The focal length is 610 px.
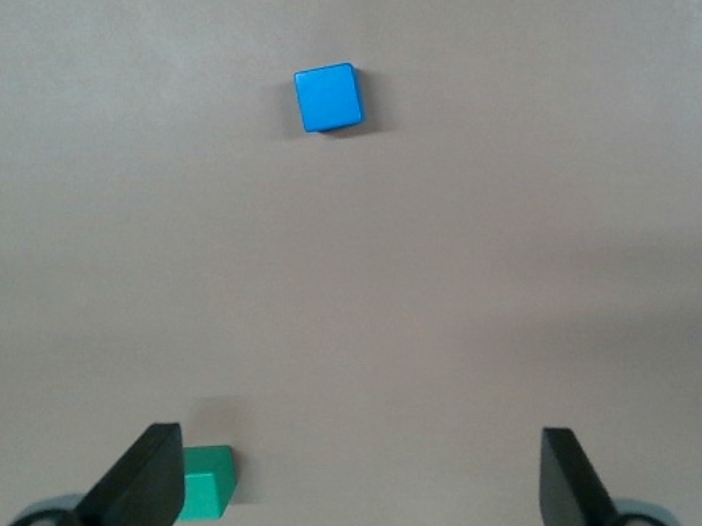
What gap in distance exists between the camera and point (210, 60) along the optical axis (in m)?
0.548

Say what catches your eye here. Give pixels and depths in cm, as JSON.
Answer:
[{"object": "green cube", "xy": [206, 484], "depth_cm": 59.8}, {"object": "blue block", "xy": [328, 98], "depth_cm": 49.9}]

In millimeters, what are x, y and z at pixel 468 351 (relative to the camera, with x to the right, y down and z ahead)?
(114, 85, 588)

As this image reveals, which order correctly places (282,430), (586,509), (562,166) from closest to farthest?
(586,509), (562,166), (282,430)

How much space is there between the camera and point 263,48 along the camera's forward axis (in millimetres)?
540

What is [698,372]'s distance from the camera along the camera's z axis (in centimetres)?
56.9

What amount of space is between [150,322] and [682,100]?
0.540m

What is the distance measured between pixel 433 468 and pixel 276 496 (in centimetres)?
16.4

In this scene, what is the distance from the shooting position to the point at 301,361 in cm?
60.7

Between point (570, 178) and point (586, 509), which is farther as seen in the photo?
point (570, 178)

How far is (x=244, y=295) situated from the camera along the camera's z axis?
1.959 ft

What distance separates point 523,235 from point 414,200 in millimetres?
106

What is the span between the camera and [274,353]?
0.609 m

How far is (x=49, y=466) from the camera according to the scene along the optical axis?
662 millimetres

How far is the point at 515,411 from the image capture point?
1.961 ft

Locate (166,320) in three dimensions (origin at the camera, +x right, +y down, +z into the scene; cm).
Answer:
(-17.7, 5.4, 61.2)

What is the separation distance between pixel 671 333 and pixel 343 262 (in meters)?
0.321
